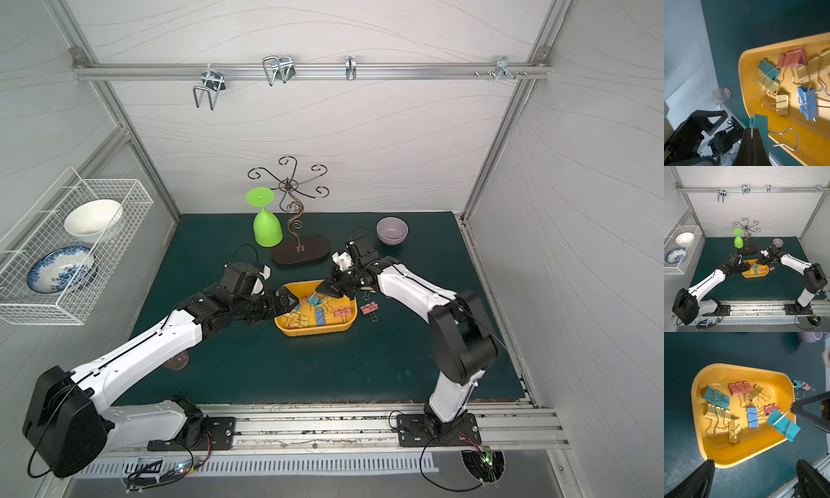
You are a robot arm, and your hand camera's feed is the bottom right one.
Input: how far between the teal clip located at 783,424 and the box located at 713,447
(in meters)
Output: That's roughly 0.151 m.
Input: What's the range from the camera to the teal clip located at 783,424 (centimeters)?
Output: I'd say 13.7 cm.
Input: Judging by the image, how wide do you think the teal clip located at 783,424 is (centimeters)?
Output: My estimate is 2.3 cm.
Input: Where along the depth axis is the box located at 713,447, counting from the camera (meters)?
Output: About 0.195 m.
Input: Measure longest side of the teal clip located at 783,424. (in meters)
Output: About 0.046 m.
